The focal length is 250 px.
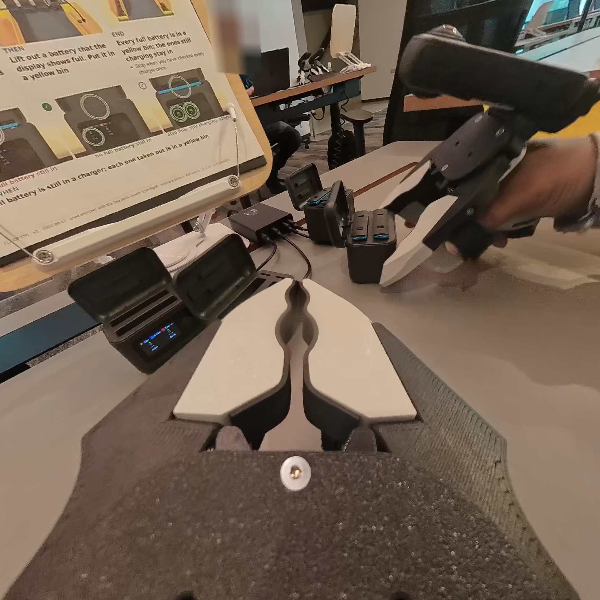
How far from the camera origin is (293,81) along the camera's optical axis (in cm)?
416.9

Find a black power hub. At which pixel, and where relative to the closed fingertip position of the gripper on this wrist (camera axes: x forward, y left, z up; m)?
(259, 221), offset (0.251, 0.062, 0.114)

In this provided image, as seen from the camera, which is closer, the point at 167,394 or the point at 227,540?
the point at 227,540

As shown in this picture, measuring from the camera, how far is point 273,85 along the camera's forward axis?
6.011 ft

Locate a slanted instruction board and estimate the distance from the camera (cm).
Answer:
[113,130], 25.0 cm

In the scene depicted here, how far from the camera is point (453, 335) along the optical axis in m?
0.206

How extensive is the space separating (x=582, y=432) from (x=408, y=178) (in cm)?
24.6

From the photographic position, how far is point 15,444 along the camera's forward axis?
0.685ft

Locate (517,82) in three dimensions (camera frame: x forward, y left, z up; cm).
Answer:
(15.9, -13.8, 13.8)

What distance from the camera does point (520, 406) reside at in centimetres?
15.8

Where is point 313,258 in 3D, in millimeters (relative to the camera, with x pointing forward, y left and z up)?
(334, -18, 55)

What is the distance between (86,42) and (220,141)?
0.133m

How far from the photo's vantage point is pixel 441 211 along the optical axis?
201mm

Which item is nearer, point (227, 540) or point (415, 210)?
point (227, 540)

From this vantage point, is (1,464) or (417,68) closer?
(417,68)

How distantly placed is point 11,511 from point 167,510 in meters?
0.239

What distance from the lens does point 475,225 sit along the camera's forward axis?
0.208 m

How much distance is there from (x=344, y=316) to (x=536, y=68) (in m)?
0.204

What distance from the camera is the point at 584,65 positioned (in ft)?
1.468
